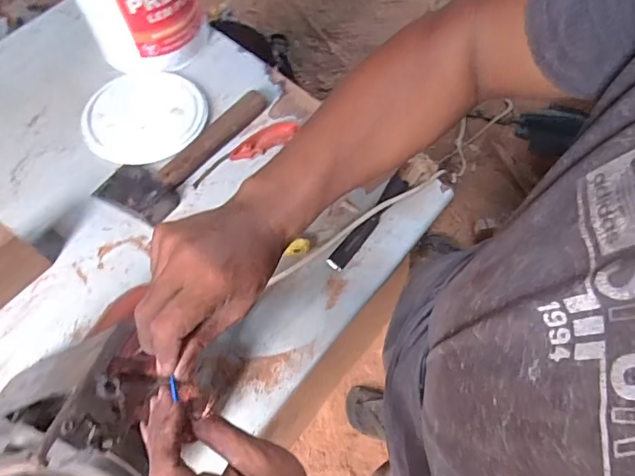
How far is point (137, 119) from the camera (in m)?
0.72
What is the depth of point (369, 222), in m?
0.67
